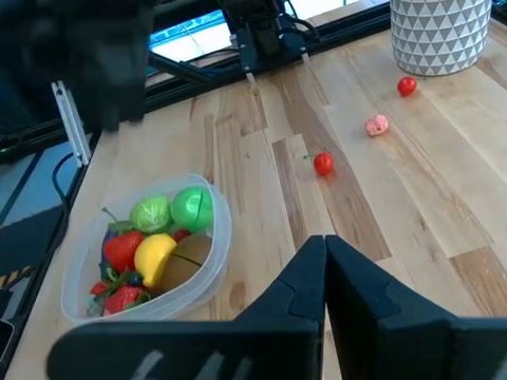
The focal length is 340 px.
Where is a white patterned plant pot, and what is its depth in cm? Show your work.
Location: (439, 26)
Edge pixels: (392, 38), (485, 38)
Span in the image = 485 - 392 = 93 px
Actual span ~ 12.6 cm
Depth = focal length * actual span / span in the image = 340 * 12.6 / 93 = 46.1 cm
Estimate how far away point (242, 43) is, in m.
0.69
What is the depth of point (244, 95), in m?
0.62
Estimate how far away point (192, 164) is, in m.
0.51
